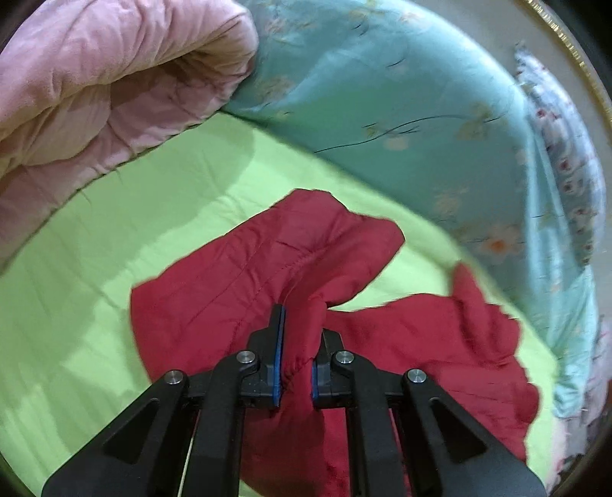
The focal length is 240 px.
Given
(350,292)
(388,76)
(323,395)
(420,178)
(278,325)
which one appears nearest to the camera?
(323,395)

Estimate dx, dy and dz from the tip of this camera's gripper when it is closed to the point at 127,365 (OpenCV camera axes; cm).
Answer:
(-13.7, 6.0, 1.1)

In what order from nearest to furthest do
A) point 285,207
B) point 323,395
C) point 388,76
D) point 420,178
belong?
point 323,395
point 285,207
point 388,76
point 420,178

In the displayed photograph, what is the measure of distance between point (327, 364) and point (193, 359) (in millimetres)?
75

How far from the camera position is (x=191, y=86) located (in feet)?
0.917

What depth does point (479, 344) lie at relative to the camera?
0.266 metres

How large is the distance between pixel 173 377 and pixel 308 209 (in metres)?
0.128

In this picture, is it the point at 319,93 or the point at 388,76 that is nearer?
the point at 388,76

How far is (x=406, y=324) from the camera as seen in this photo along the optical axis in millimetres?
245

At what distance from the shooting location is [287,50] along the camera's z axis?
0.868ft

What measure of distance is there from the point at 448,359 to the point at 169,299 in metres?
0.316

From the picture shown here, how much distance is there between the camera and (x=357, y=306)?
0.888ft

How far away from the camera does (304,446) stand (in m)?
0.068

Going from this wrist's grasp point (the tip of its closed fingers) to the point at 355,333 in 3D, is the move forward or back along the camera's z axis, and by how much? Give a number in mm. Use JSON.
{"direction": "forward", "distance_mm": 77}

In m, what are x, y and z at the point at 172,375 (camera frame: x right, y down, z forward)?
(-0.040, 0.041, 0.062)

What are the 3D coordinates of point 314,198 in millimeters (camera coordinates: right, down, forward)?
(15, -38, 171)

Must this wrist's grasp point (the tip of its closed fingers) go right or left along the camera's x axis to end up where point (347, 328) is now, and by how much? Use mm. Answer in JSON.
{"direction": "right", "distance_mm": 50}

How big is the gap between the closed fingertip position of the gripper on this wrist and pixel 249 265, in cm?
3.7

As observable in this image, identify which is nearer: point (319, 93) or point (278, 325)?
point (278, 325)

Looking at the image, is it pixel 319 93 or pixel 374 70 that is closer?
pixel 374 70

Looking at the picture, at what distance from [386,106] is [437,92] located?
0.275 ft

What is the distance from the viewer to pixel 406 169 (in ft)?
1.092

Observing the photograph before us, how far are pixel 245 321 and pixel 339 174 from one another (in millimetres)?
312

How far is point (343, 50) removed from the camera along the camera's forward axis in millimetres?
244

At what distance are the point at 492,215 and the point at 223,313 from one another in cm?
44.4

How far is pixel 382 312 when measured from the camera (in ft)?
0.833

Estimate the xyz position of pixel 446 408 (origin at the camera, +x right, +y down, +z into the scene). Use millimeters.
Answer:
(45, 46, 47)
